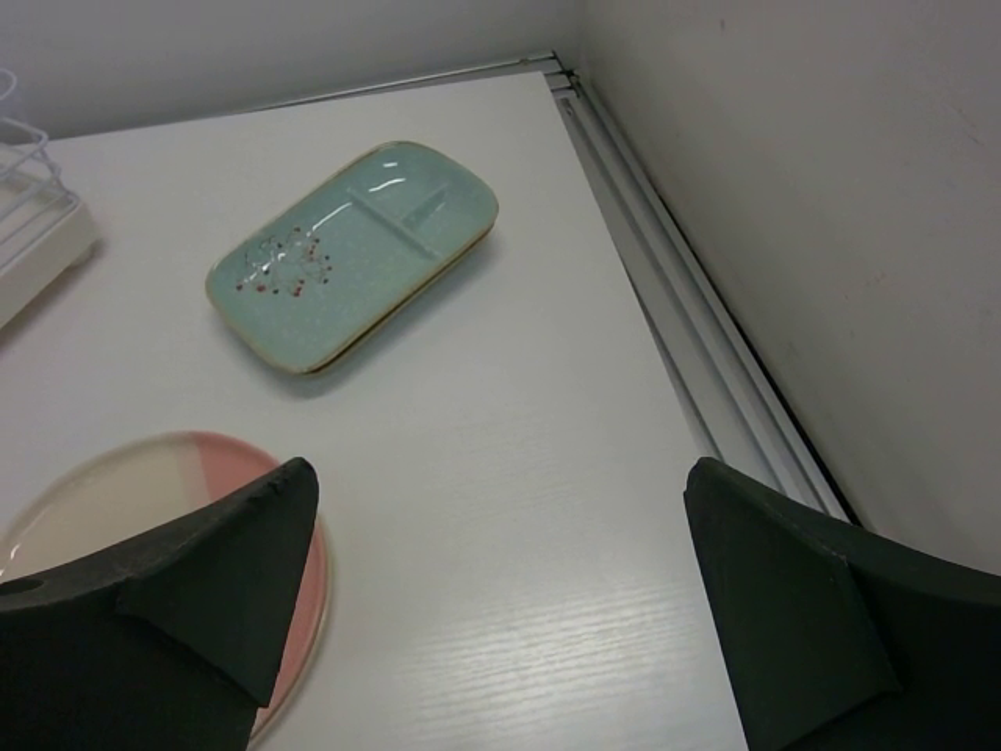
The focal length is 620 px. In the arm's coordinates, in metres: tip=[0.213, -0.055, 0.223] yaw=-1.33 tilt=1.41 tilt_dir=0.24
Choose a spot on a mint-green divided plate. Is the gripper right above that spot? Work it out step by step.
Mint-green divided plate: pixel (324, 273)
Going straight down, the gripper lands at: (515, 646)
Gap right in the picture ≈ -0.142 m
Gap up in the picture ≈ 0.265 m
Picture right, in the arm's axes = (cos(yaw), sin(yaw)) = (cos(-1.33), sin(-1.33)) = (0.238, -0.971)
Picture up, in the arm's axes = (-sin(yaw), cos(yaw)) = (0.971, 0.238)
Move = gap right × picture right + gap up × picture up = -0.142 × (0.238, -0.971) + 0.265 × (0.971, 0.238) = (0.224, 0.201) m
Target = tip + move = (0.213, -0.055) + (0.224, 0.201) = (0.437, 0.146) m
Distance to move = √(0.224² + 0.201²) = 0.301 m
Lined up (within 0.02 m)? 0.301 ≥ 0.02, so no
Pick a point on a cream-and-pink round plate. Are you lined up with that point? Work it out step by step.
Cream-and-pink round plate: pixel (147, 484)
Going straight down, the gripper lands at: (515, 646)
Gap right in the picture ≈ -0.235 m
Gap up in the picture ≈ 0.097 m
Picture right, in the arm's axes = (cos(yaw), sin(yaw)) = (cos(-1.33), sin(-1.33)) = (0.238, -0.971)
Picture up, in the arm's axes = (-sin(yaw), cos(yaw)) = (0.971, 0.238)
Move = gap right × picture right + gap up × picture up = -0.235 × (0.238, -0.971) + 0.097 × (0.971, 0.238) = (0.038, 0.251) m
Target = tip + move = (0.213, -0.055) + (0.038, 0.251) = (0.251, 0.196) m
Distance to move = √(0.038² + 0.251²) = 0.254 m
Lined up (within 0.02 m)? 0.254 ≥ 0.02, so no
